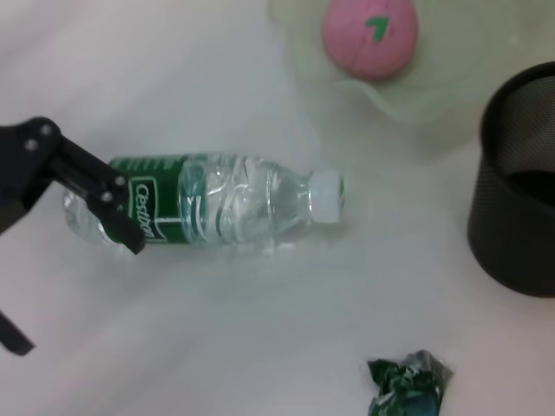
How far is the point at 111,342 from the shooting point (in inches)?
13.60

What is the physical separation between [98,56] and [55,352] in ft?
0.90

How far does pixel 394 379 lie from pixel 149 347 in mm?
153

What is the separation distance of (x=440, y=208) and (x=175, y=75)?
253 millimetres

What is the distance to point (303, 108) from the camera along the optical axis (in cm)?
40.6

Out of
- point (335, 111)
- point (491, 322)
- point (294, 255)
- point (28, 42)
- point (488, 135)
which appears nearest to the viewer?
point (488, 135)

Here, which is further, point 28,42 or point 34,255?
point 28,42

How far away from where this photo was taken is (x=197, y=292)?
34.9cm

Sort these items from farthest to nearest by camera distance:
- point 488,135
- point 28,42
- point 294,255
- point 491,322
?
point 28,42
point 294,255
point 491,322
point 488,135

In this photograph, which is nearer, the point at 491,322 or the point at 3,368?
the point at 491,322

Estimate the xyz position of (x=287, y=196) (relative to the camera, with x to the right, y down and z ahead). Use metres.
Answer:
(0.003, -0.008, 0.322)

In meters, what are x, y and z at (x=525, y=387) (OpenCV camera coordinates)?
(0.127, 0.094, 0.280)

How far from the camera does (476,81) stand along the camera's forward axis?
0.38 meters

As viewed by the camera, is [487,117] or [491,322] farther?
[491,322]

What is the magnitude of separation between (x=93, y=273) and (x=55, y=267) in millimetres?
32

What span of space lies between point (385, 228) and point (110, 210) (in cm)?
17.3

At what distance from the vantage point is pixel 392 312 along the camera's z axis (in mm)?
314

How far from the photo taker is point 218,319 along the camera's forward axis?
1.104 ft

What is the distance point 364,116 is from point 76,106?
25.3 cm

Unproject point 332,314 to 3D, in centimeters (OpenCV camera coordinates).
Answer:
(3.0, 6.4, 32.2)

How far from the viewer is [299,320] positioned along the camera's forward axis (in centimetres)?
32.4

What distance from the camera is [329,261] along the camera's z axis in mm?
339

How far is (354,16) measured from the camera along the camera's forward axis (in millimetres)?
362
